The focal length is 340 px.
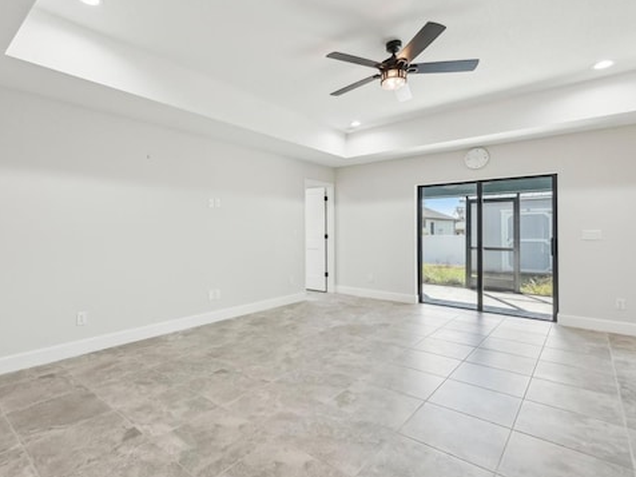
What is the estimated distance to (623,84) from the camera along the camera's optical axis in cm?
419

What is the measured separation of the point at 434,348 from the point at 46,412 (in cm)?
364

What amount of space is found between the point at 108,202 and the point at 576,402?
4.58 metres

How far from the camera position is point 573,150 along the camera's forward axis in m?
5.06

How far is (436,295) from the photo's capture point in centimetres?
642

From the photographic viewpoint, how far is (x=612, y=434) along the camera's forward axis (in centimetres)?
248

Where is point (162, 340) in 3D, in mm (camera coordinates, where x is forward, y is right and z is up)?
(3862, -1839, -1186)

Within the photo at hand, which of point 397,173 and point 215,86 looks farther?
point 397,173

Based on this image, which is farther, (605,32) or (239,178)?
(239,178)

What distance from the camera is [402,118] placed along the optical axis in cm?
545

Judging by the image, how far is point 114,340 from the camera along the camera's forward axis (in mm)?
3581

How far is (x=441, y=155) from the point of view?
6006 millimetres

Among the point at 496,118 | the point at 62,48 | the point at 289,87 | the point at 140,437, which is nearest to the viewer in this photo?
the point at 140,437

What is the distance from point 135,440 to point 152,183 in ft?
9.34

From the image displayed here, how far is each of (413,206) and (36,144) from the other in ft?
18.0

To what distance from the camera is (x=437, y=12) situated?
279 centimetres

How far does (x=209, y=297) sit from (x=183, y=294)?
0.41 meters

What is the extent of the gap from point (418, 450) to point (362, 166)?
5371 mm

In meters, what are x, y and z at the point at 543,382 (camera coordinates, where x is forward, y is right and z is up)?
(3.25, 1.88, -1.22)

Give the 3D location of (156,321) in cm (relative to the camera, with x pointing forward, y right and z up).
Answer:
(401, -198, -101)

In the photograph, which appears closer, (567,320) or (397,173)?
(567,320)

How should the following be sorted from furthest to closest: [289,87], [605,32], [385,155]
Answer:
[385,155] > [289,87] > [605,32]

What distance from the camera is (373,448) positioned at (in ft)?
7.06
